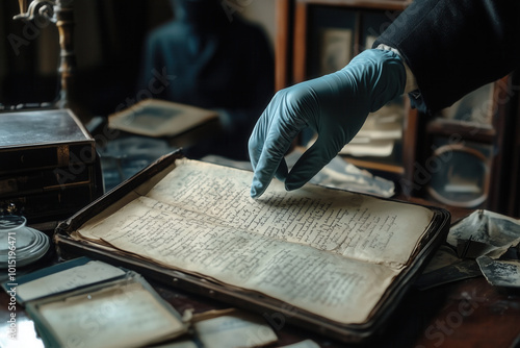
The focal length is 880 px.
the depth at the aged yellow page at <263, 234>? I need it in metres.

Roughly 0.766 m.

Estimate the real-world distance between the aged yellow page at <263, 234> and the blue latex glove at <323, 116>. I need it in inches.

Just about 6.0 in.

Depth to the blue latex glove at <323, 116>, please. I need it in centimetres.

Roughly 85.3 cm from the viewpoint.

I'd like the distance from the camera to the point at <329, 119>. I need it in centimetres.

Approximately 85.8 cm.

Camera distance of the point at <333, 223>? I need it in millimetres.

Roughly 779 mm from the viewpoint.

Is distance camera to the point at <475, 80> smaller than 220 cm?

yes

